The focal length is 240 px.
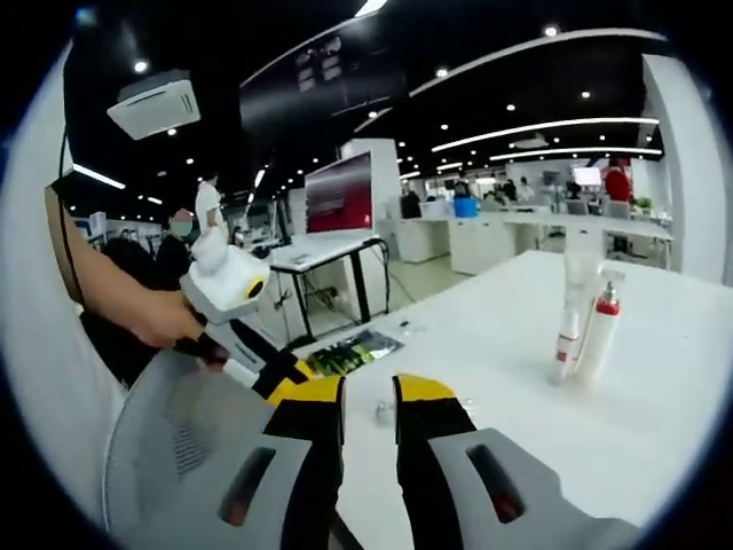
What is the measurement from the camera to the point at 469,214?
9.795 ft

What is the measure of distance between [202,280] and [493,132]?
18.610ft

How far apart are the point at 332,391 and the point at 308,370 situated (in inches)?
7.19

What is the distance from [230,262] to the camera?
0.19 meters

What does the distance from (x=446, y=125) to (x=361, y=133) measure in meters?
1.81

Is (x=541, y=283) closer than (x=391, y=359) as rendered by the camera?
No

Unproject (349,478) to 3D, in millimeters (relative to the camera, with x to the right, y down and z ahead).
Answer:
(-20, 224, 191)

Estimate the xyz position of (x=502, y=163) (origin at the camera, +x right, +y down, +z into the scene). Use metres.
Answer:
(3.131, -2.536, 4.671)

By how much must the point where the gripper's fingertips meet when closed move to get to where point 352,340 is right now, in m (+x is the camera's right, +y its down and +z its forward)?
(-0.046, 0.089, 0.359)

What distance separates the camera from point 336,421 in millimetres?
72

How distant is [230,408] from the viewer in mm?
300

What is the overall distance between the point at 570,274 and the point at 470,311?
312mm

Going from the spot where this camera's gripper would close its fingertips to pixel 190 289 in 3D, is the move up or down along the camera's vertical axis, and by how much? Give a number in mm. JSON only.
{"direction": "up", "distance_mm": 38}

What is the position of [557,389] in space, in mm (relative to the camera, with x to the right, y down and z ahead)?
(270, 169, 238)

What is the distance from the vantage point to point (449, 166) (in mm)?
4850

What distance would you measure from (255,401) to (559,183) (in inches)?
242.84

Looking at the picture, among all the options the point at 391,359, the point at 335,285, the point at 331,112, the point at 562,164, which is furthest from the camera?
the point at 562,164

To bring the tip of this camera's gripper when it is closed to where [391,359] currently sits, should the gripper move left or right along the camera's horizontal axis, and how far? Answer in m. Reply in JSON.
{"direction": "right", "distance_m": 0.028}

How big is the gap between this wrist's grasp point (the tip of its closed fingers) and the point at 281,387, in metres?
0.13

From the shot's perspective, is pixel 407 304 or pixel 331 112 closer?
pixel 331 112

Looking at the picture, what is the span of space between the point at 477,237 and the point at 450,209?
69.9 cm

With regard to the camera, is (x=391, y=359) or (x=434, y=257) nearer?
(x=391, y=359)

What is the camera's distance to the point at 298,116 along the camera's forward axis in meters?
0.60

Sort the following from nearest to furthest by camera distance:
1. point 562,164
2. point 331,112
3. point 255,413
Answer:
point 255,413
point 331,112
point 562,164

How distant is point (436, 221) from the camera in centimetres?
380.4

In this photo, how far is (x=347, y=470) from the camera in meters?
0.20

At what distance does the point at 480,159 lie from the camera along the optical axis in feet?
15.57
